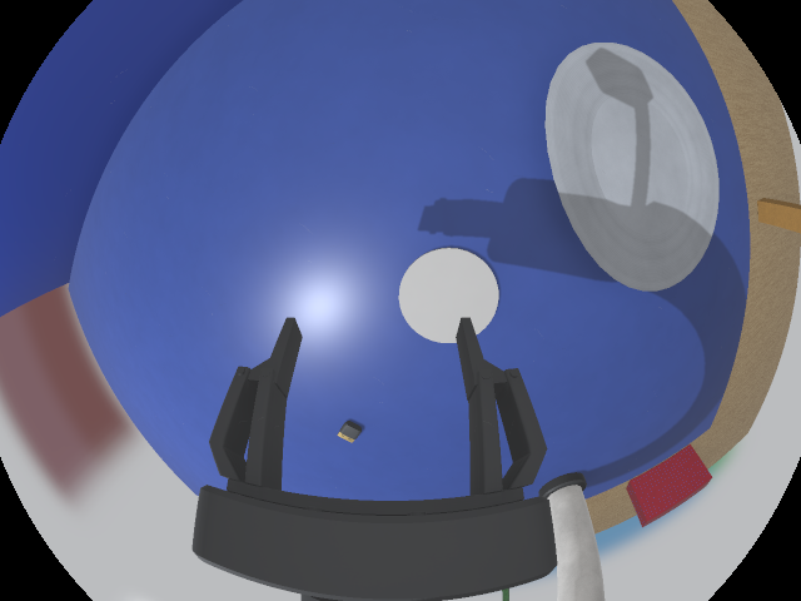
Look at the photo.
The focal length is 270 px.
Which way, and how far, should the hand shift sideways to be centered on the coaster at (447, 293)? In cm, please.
5.8cm right
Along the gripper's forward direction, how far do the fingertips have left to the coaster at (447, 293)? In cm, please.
about 8.3cm
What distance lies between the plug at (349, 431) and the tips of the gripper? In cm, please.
about 23.8cm
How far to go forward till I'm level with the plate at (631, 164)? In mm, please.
about 117mm
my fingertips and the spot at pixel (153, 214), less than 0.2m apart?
no
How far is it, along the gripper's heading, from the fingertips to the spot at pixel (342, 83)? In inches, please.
about 7.4in
